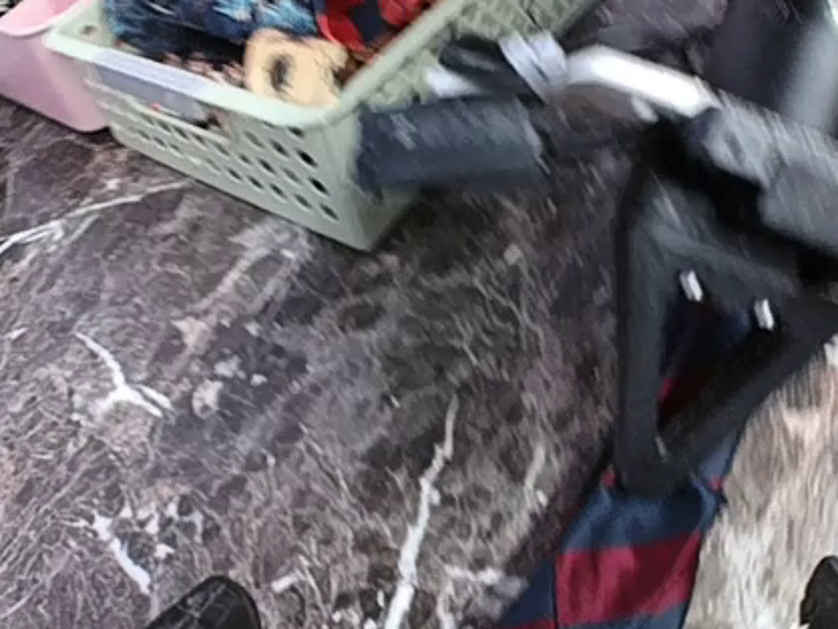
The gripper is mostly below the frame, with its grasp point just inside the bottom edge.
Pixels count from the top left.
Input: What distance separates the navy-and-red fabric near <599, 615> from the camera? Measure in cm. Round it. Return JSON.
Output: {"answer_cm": 17}
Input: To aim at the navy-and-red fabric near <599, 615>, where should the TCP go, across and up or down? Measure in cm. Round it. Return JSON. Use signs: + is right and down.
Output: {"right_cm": 2, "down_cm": 7}
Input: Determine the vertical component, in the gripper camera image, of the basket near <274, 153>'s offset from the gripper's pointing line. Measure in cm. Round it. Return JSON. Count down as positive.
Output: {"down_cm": -2}
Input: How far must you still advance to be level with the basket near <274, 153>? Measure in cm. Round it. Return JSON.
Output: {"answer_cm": 19}
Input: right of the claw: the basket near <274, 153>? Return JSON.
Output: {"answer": false}
